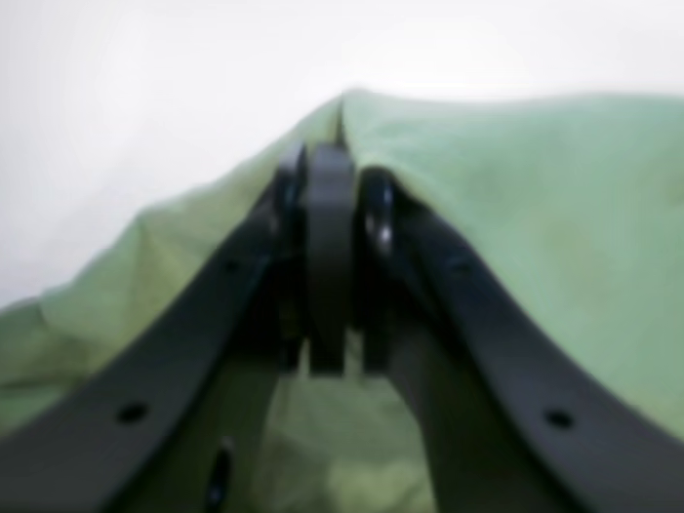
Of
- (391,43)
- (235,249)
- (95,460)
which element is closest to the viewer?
(95,460)

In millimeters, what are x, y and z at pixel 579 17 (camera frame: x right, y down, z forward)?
(127, -128, 278)

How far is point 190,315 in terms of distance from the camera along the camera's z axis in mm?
74

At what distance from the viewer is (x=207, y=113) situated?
0.282 meters

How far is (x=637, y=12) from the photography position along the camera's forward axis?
278mm

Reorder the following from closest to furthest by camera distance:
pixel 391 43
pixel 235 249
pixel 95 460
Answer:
pixel 95 460 → pixel 235 249 → pixel 391 43

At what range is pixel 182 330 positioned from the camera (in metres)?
0.071

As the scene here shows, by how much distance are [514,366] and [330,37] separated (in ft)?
0.831

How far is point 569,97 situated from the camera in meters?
0.278

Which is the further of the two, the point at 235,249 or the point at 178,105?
the point at 178,105

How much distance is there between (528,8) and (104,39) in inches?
8.98

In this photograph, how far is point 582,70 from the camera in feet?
0.916

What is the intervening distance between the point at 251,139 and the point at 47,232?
0.119 m

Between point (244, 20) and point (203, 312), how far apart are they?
9.78 inches

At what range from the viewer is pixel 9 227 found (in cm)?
28.4

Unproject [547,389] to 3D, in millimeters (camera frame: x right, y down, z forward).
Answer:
(23, 15, 61)

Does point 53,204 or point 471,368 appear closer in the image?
point 471,368

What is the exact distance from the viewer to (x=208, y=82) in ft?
0.924

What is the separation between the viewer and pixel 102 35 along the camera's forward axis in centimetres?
28.2

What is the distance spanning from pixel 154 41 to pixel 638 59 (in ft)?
0.851

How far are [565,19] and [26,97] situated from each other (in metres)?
0.292

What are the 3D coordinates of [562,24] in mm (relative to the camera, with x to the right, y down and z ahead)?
(118, -124, 278)
